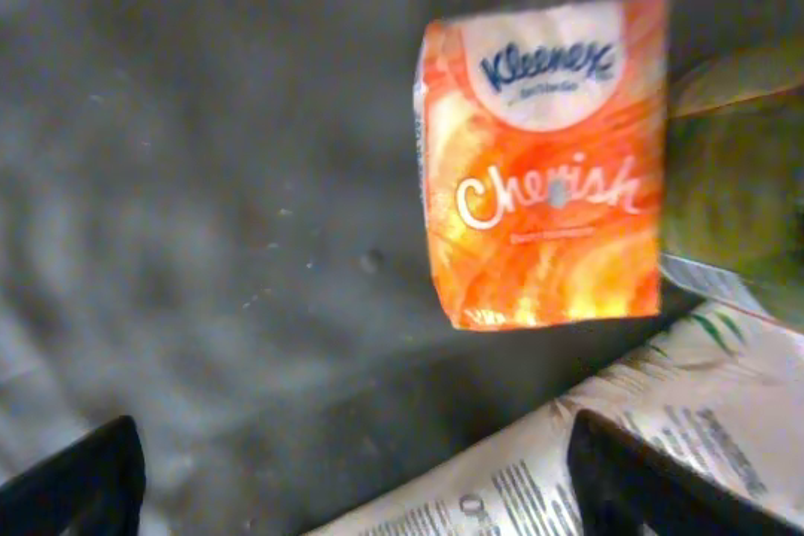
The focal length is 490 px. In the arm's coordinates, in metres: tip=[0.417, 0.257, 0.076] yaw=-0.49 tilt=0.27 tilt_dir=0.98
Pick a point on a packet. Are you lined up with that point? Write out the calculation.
Packet: at (541, 82)
Where the gripper would land: (351, 349)
Offset right in the picture ≈ 0.042 m
Offset up in the picture ≈ 0.072 m
Picture right, in the arm's axes = (cos(yaw), sin(yaw)) = (cos(-0.49), sin(-0.49)) = (0.882, -0.471)
Picture up, in the arm's axes = (-sin(yaw), cos(yaw)) = (0.471, 0.882)
Move = offset right × picture right + offset up × picture up = 0.042 × (0.882, -0.471) + 0.072 × (0.471, 0.882) = (0.071, 0.044) m
New position = tip + move = (0.417, 0.257) + (0.071, 0.044) = (0.488, 0.301) m
Distance to move = √(0.071² + 0.044²) = 0.084 m
Lined up (within 0.02 m)? 0.084 ≥ 0.02, so no
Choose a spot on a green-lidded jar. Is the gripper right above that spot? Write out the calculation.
Green-lidded jar: at (749, 179)
Where the gripper would land: (351, 349)
Offset right in the picture ≈ 0.077 m
Offset up in the picture ≈ 0.051 m
Picture right, in the arm's axes = (cos(yaw), sin(yaw)) = (cos(-0.49), sin(-0.49)) = (0.882, -0.471)
Picture up, in the arm's axes = (-sin(yaw), cos(yaw)) = (0.471, 0.882)
Move = offset right × picture right + offset up × picture up = 0.077 × (0.882, -0.471) + 0.051 × (0.471, 0.882) = (0.092, 0.009) m
New position = tip + move = (0.417, 0.257) + (0.092, 0.009) = (0.509, 0.266) m
Distance to move = √(0.092² + 0.009²) = 0.092 m
Lined up (within 0.02 m)? 0.092 ≥ 0.02, so no
